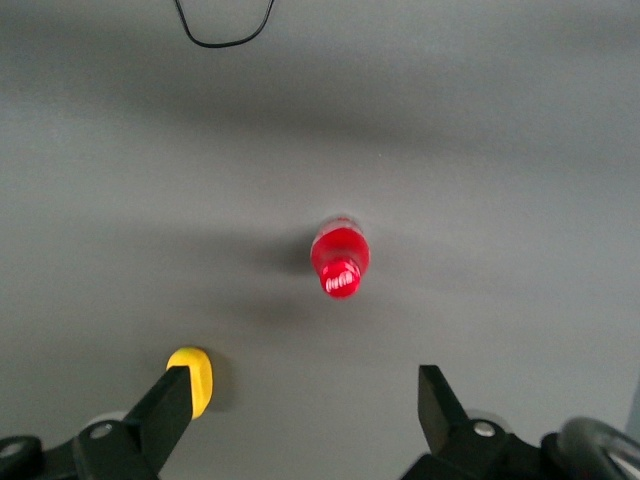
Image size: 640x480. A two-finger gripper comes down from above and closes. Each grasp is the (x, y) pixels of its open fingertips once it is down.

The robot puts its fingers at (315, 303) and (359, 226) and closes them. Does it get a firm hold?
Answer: Yes

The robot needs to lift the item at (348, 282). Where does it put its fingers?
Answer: [[304, 261], [372, 256]]

